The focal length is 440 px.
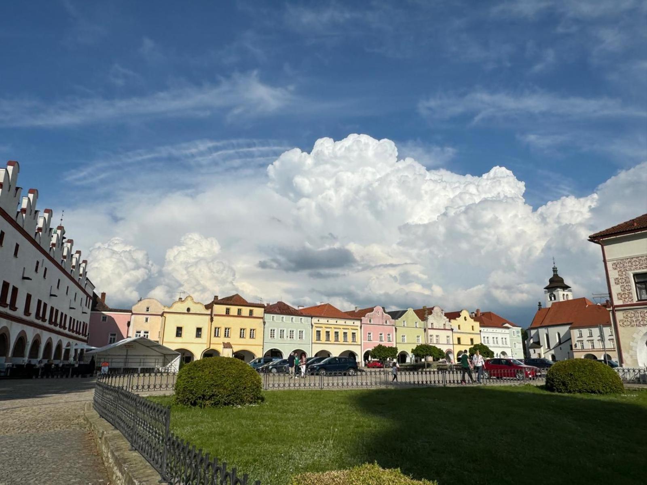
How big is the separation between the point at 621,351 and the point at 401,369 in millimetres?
28012

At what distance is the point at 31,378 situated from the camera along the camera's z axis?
30.5 m

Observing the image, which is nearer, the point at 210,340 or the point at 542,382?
the point at 542,382

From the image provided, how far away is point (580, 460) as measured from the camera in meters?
8.02

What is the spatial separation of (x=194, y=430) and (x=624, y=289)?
2684cm

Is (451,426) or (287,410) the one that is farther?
(287,410)

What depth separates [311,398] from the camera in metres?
15.6

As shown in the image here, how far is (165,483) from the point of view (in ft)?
17.2

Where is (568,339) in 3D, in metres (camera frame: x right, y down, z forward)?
(43.74, 17.30, 78.12)

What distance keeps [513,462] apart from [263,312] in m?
57.1

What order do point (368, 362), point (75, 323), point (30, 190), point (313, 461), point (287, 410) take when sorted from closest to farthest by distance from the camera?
1. point (313, 461)
2. point (287, 410)
3. point (30, 190)
4. point (75, 323)
5. point (368, 362)

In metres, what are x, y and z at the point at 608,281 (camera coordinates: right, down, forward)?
(17.69, 2.45, 27.12)

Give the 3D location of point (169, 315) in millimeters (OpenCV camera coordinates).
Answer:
(-20394, 9674, 57969)

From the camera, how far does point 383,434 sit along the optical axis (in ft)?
30.2

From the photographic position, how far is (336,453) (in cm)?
745

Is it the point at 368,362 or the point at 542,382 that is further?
the point at 368,362

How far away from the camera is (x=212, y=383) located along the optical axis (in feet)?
43.8

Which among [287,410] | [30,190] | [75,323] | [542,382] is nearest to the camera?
[287,410]

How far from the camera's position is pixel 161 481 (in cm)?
539

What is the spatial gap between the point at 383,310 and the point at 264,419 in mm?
65194

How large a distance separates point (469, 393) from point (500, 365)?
1906 centimetres

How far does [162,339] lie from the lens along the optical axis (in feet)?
189

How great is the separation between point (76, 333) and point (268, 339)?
2431 centimetres
